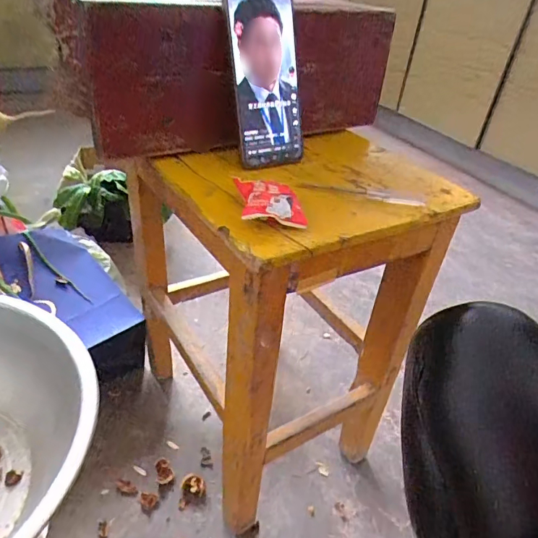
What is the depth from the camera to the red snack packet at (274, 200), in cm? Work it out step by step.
Opposite edges: (233, 178), (306, 227)
True size across the view ≈ 7.3 cm
Size in pixels = √((306 − 233)² + (227 − 178)²) = 88 px
Focal length ≈ 460 px
Depth = focal length × true size / size in pixels = 460 × 7.3 / 88 = 38.2 cm
